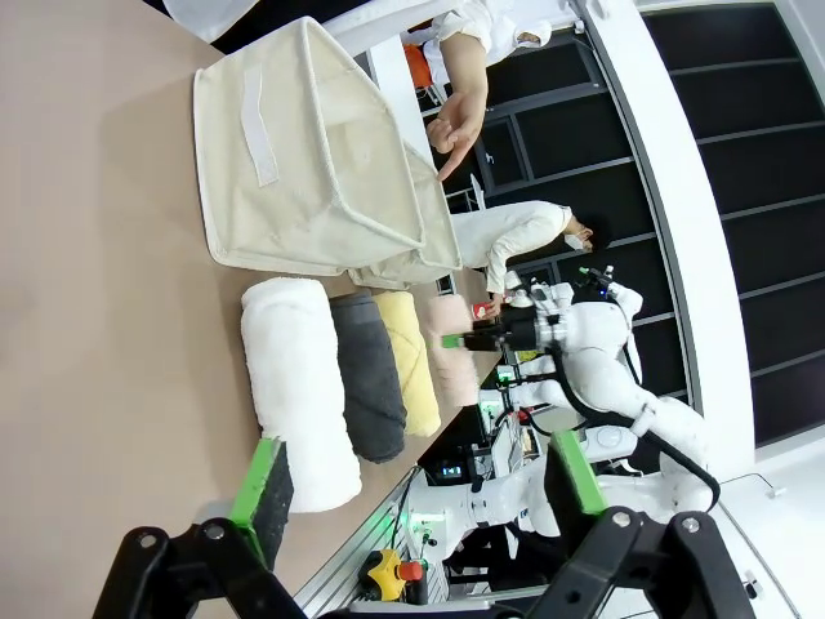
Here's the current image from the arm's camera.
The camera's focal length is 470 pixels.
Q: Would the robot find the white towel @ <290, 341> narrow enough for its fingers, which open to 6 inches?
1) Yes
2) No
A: 1
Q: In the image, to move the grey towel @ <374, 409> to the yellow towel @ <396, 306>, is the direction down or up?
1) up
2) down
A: 1
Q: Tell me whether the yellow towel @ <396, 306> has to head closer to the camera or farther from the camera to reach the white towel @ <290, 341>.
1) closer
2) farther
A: 1
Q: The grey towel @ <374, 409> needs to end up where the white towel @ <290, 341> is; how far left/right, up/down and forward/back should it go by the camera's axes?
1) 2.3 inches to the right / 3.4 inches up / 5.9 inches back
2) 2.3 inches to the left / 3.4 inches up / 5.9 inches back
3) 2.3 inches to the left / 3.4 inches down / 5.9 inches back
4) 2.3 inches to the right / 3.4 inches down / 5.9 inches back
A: 2
